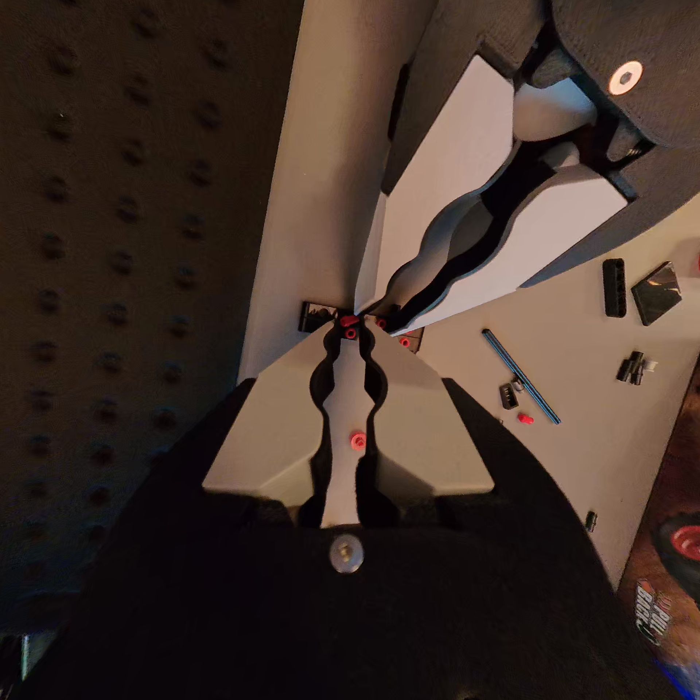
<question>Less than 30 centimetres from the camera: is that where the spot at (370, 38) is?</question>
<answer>Yep</answer>
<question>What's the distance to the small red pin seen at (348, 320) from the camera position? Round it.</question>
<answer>16 centimetres</answer>
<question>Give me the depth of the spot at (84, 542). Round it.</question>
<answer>14 centimetres</answer>
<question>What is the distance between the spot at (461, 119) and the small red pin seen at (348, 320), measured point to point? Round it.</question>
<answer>9 centimetres</answer>
